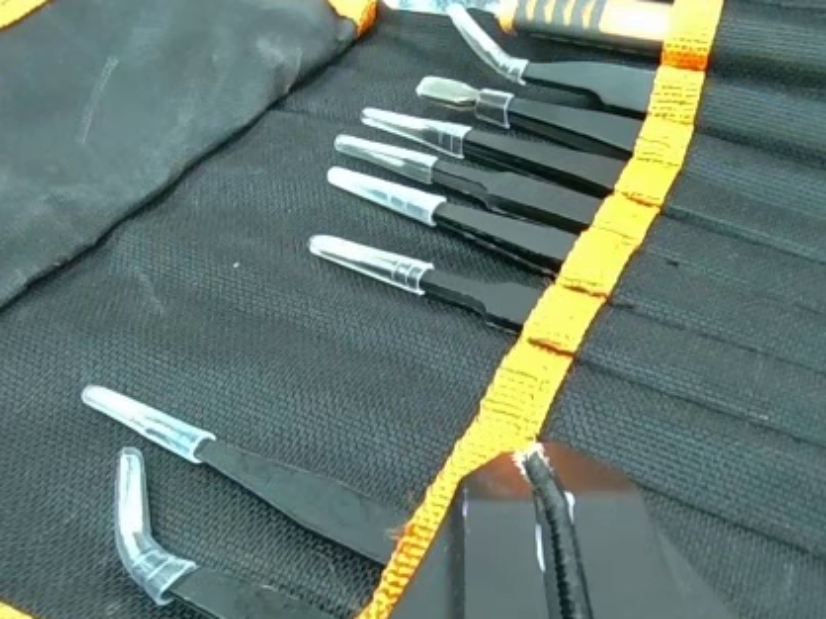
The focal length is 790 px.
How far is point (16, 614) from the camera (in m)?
0.097
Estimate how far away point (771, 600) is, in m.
0.098
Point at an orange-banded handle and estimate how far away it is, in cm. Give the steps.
Position in the image: (579, 16)
Edges: (501, 6), (665, 29)
Size in pixels = √((665 - 501)² + (29 - 6)²) = 166 px
Physical size ≈ 3.8 cm
Distance from the camera = focal length × physical size / size in pixels = 790 × 3.8 / 166 = 18.1 cm
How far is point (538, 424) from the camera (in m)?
0.117
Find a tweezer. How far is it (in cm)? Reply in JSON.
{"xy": [321, 505], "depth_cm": 10.7}
